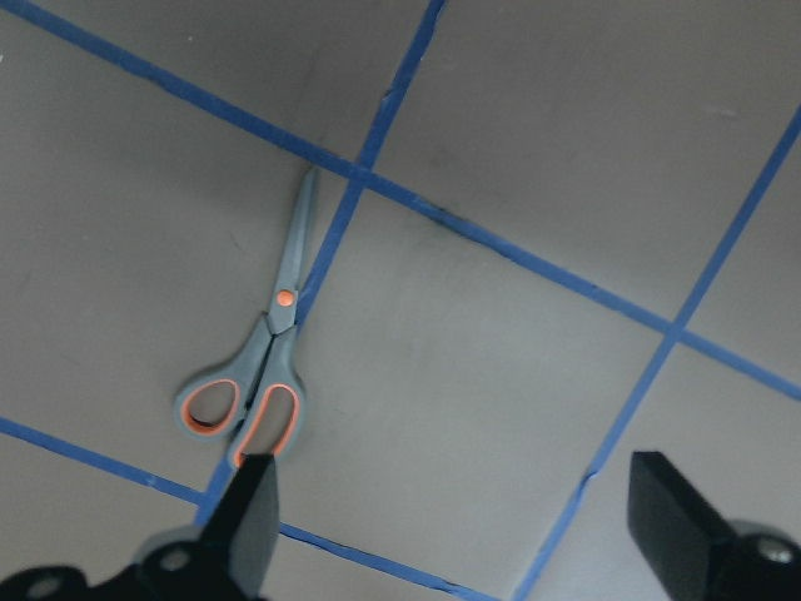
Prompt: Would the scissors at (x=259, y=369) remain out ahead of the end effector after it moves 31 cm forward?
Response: No

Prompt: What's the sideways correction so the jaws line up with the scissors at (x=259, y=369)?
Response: 10.4 cm to the left

